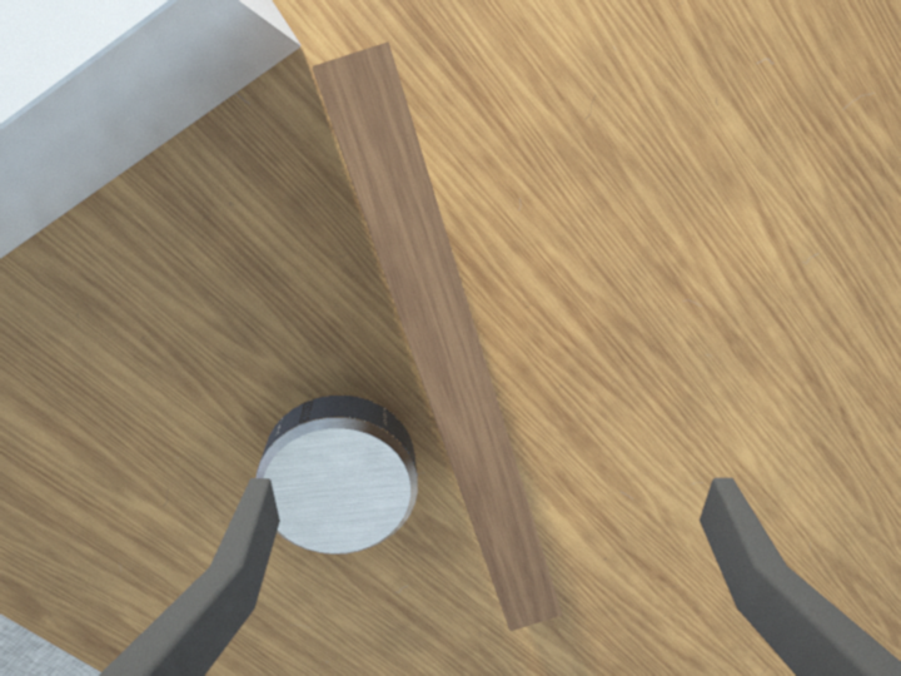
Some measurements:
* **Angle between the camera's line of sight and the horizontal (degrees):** 68
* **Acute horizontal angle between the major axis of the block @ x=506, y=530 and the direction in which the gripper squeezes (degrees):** 73
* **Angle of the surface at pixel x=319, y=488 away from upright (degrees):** 90
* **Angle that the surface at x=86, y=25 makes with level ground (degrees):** 0
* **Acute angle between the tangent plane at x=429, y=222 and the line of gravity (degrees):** 90
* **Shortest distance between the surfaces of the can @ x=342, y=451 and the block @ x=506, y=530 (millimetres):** 26
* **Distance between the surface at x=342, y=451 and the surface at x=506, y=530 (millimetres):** 115
